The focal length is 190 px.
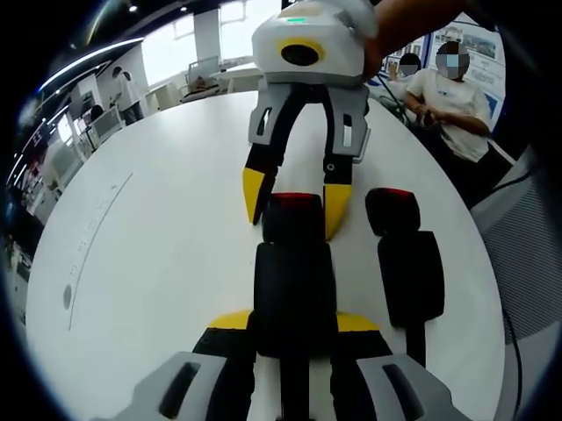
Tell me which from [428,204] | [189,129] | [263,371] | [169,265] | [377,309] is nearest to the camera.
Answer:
[263,371]

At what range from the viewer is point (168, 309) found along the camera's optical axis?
12.2 centimetres

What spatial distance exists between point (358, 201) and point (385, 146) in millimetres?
166

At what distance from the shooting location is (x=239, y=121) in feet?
1.081

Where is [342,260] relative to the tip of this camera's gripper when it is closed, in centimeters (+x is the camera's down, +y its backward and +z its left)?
(-2.9, -3.6, -4.1)

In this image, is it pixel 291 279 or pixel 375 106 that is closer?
pixel 291 279

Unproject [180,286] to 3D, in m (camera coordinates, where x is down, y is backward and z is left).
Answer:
(0.052, -0.136, 0.095)

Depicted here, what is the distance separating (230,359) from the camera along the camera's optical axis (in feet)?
0.195

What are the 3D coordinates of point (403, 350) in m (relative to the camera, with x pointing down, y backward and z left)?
(0.098, -0.102, -0.089)

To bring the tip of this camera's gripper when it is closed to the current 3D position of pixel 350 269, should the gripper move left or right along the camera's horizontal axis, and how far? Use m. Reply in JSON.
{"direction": "right", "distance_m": 0.047}

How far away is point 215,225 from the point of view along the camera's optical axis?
17.3 cm

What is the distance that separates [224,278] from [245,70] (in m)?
1.946

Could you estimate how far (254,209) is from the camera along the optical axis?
0.165 metres

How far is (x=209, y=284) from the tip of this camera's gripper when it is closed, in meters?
0.074

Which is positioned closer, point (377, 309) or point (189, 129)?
point (377, 309)

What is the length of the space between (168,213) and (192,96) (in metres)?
2.438

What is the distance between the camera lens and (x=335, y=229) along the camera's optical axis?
0.157 meters

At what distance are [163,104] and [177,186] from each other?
449.3cm

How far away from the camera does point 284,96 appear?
0.130m

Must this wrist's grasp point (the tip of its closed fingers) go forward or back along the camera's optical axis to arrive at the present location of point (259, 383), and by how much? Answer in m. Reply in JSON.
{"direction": "back", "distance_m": 0.022}

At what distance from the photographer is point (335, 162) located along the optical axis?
13.8 centimetres

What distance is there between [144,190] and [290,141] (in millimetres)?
239

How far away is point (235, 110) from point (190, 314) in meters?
0.446

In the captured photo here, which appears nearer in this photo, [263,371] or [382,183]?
[263,371]

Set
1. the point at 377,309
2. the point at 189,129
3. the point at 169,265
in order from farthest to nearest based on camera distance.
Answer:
the point at 189,129 > the point at 169,265 > the point at 377,309

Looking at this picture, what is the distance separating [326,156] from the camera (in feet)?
0.461

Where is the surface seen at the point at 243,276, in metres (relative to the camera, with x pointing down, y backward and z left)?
(0.041, -0.144, 0.037)
